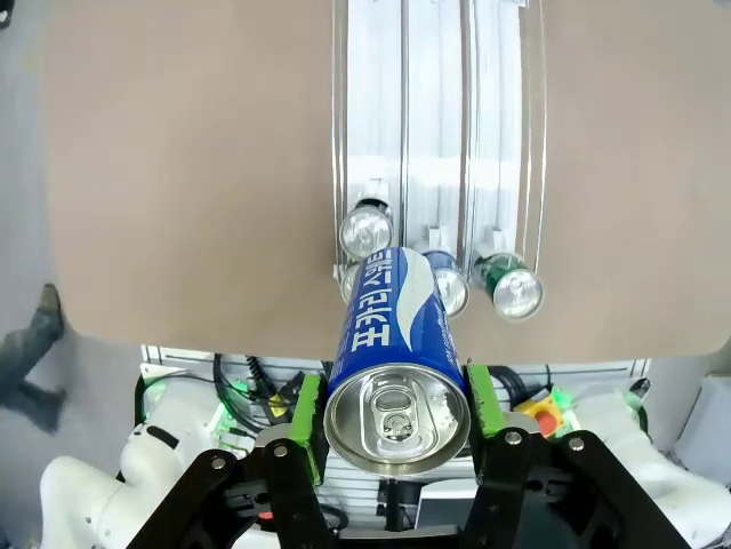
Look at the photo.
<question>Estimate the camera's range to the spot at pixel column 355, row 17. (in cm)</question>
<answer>43.4</answer>
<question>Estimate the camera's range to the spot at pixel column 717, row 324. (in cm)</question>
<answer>52.3</answer>
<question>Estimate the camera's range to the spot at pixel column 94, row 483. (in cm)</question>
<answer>44.4</answer>
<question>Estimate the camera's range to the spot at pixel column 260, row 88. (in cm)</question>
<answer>47.2</answer>
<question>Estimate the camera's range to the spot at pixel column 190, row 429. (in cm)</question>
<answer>65.4</answer>
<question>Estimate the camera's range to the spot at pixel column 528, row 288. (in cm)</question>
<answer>38.2</answer>
